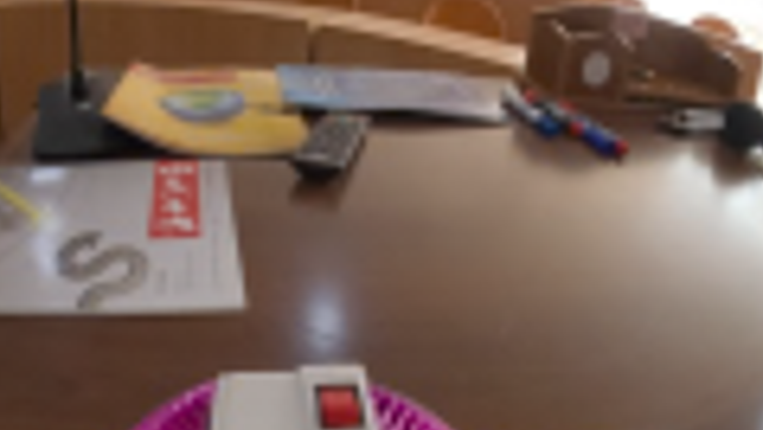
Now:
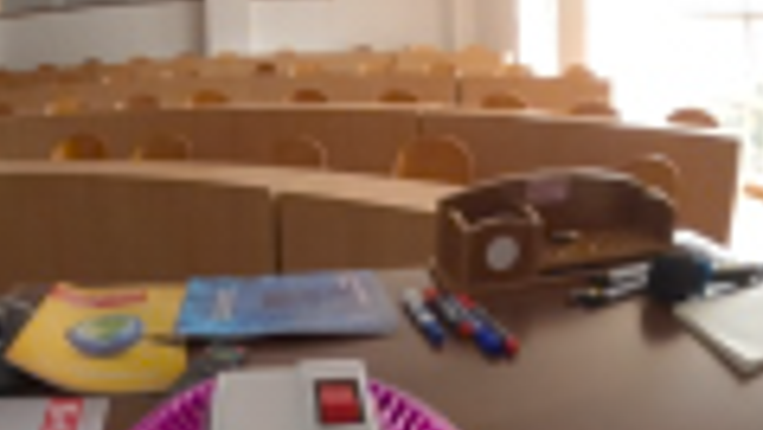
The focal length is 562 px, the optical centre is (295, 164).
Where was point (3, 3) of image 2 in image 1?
out of view
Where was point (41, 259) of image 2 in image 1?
hidden
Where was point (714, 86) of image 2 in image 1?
[736, 7]
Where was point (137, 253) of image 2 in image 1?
hidden
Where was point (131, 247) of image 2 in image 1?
hidden
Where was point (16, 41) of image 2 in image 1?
out of view
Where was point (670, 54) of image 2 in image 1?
out of view
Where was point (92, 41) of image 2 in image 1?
out of view
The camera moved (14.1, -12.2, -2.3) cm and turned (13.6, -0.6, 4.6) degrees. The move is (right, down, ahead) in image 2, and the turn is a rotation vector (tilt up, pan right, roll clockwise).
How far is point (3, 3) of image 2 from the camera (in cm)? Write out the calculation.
Match in image 1: out of view, so can't triangulate
Depth ≈ 673.4 cm
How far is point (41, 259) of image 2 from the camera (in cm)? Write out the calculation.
Match in image 1: hidden, so can't triangulate
Depth ≈ 256.9 cm
